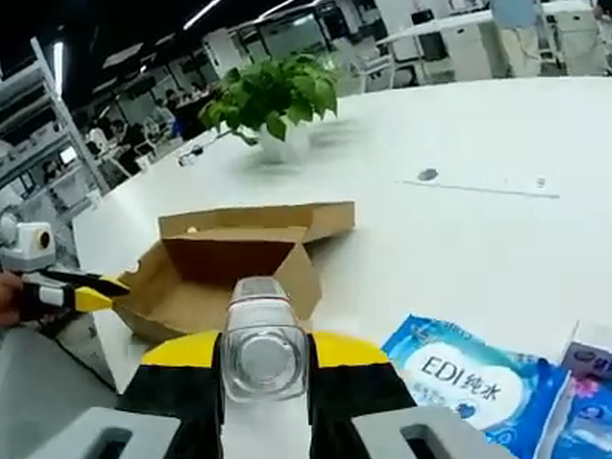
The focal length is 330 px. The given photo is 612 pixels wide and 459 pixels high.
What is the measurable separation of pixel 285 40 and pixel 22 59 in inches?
173.13

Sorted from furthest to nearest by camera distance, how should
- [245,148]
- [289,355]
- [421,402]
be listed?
[245,148] → [421,402] → [289,355]

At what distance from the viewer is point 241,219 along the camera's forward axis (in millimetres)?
642

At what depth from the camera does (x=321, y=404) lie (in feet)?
0.24

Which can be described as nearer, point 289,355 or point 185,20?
point 289,355

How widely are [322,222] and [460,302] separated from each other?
0.19 m

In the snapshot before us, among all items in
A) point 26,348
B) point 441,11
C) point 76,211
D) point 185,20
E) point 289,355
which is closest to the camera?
point 289,355

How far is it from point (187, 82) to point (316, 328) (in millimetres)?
5879

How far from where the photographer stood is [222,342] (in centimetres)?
9.9

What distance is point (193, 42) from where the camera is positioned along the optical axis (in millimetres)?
4825

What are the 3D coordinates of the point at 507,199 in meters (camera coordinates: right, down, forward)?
(0.303, -0.035, 0.417)

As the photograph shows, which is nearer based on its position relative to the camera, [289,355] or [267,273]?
[289,355]

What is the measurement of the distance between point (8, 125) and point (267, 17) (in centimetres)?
459.0

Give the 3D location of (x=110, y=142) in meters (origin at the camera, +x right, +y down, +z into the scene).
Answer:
(-3.430, -1.483, 4.837)

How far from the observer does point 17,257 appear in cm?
29.1

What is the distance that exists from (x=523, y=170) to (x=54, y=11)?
416.5 centimetres

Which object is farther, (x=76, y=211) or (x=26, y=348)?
(x=76, y=211)

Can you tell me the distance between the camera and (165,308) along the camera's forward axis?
1.649 ft

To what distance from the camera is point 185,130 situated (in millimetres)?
3169

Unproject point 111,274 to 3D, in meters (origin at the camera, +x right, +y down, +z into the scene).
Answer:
(-0.470, 0.124, 0.694)

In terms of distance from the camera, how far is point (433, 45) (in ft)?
11.94

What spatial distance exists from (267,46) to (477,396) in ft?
19.88

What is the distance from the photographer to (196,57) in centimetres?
496.4
